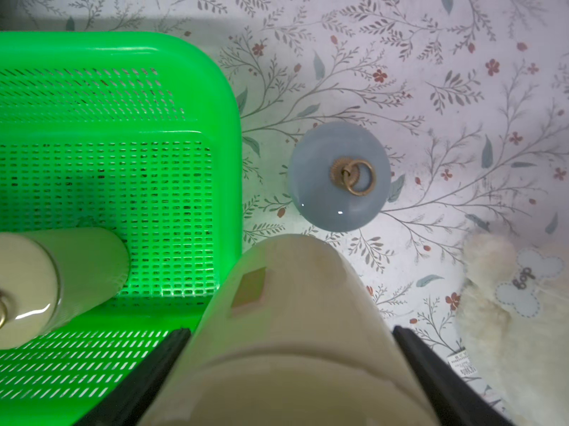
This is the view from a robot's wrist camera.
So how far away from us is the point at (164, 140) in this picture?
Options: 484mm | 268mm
268mm

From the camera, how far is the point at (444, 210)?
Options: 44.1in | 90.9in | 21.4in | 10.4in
10.4in

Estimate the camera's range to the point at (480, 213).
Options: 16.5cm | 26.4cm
26.4cm

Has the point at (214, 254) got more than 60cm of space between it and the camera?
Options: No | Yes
No

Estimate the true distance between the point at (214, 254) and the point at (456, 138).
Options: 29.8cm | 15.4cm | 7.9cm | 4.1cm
29.8cm

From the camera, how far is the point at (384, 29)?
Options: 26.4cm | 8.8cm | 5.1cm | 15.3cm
26.4cm

